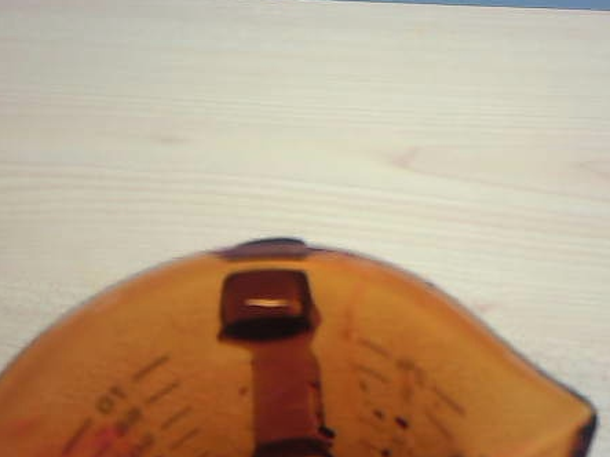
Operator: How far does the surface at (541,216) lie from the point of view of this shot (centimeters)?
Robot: about 20.0 centimetres
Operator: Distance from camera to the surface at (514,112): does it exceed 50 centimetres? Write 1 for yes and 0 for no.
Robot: 0
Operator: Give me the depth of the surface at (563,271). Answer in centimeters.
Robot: about 17.7 centimetres
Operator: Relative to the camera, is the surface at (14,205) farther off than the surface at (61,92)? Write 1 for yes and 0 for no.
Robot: 0
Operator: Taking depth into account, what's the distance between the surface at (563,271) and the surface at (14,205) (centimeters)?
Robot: about 17.8 centimetres
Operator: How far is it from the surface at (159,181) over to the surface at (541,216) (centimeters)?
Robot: about 13.3 centimetres
